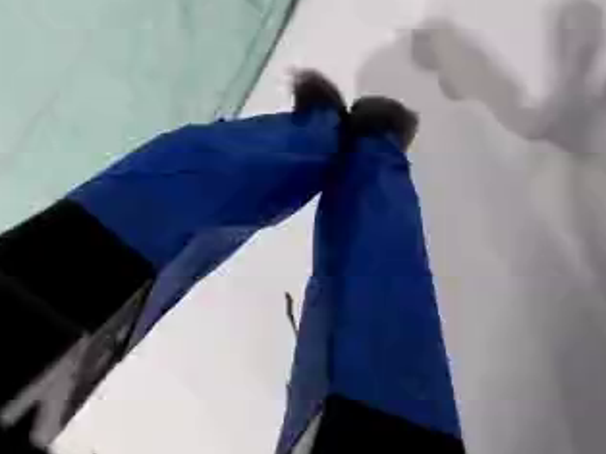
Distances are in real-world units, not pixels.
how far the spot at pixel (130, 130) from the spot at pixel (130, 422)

88 mm

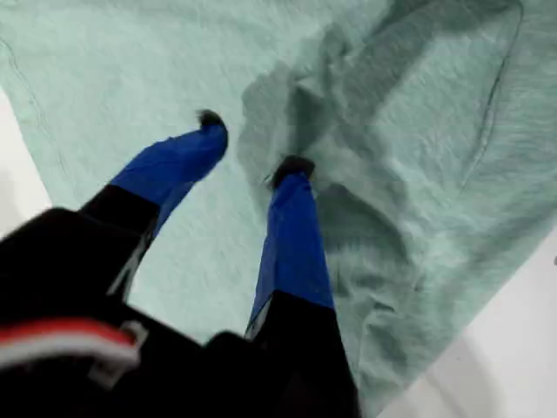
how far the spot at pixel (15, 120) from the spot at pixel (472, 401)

354 mm

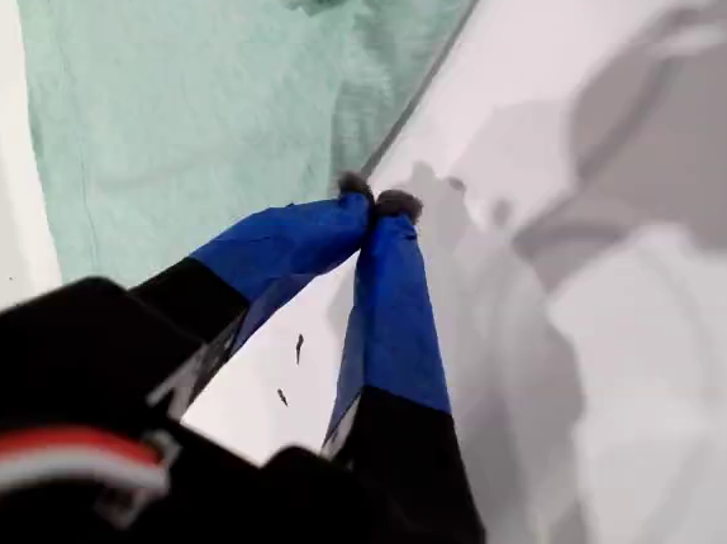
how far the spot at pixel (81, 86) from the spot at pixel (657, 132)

250 mm

